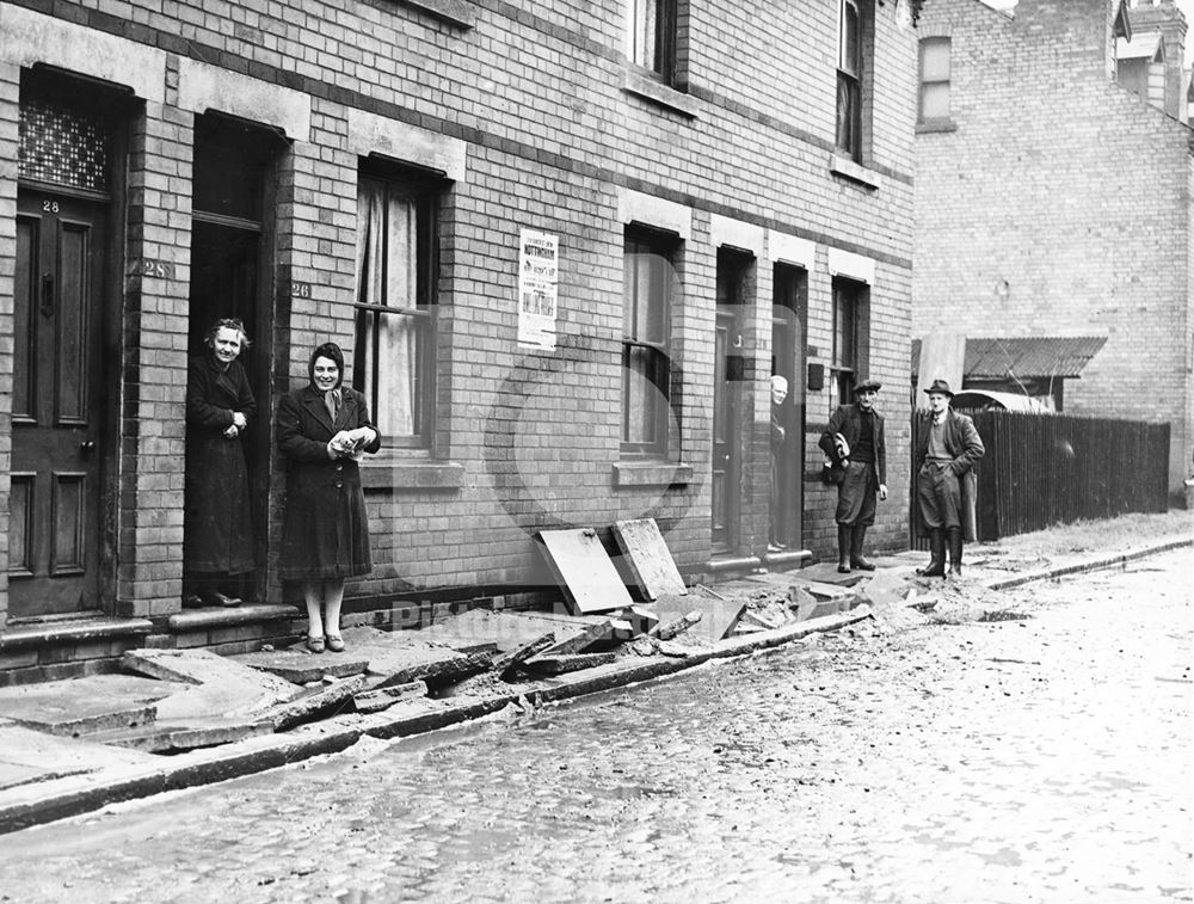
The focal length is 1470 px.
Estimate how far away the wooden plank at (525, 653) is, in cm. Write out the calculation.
Opposite edges: (495, 672), (555, 633)
Physical span: about 43.9 cm
Apparent span = sqrt((555 - 495)^2 + (672 - 633)^2) = 72 px
Distance = focal length * physical span / apparent span = 1470 * 43.9 / 72 = 896.3 cm
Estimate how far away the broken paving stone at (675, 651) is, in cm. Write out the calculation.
Opposite edges: (657, 647), (690, 652)
Physical span: about 23.3 cm
Apparent span = sqrt((690 - 657)^2 + (652 - 647)^2) = 33 px
Distance = focal length * physical span / apparent span = 1470 * 23.3 / 33 = 1037.9 cm
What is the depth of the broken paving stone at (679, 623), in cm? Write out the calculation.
Opposite edges: (650, 635), (702, 616)
Physical span: about 41.1 cm
Apparent span = sqrt((702 - 650)^2 + (635 - 616)^2) = 55 px
Distance = focal length * physical span / apparent span = 1470 * 41.1 / 55 = 1098.5 cm
